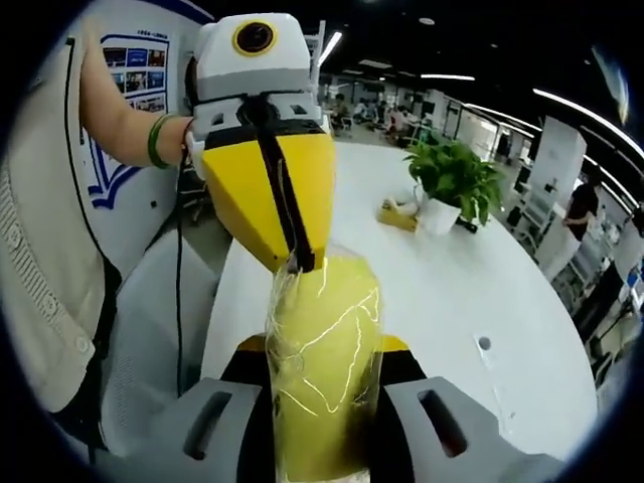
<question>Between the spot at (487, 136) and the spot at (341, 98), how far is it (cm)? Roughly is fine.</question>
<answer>Around 425 cm</answer>
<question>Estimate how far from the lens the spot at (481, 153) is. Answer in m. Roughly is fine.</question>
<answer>Around 4.38 m</answer>
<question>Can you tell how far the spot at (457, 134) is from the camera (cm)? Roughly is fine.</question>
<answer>Around 460 cm</answer>
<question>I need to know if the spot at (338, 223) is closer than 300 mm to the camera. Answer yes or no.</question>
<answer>No</answer>
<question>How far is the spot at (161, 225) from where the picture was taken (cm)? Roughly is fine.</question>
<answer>Around 170 cm</answer>
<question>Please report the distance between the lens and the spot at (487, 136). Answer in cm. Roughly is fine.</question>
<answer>Around 401 cm</answer>
